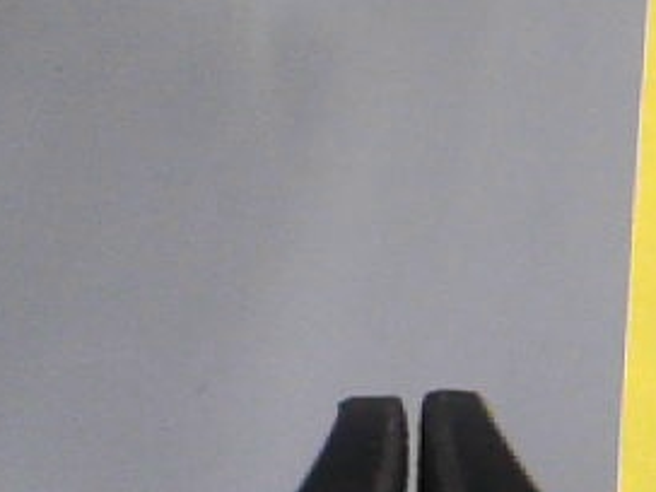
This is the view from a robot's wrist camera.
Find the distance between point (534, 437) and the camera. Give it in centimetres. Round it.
About 127 centimetres.
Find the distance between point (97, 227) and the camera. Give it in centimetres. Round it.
About 153 centimetres.
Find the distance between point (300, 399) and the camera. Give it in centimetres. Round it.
About 133 centimetres.
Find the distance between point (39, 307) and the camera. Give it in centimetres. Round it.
About 145 centimetres.
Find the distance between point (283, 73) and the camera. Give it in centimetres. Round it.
About 171 centimetres.
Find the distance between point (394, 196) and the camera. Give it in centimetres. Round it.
About 152 centimetres.
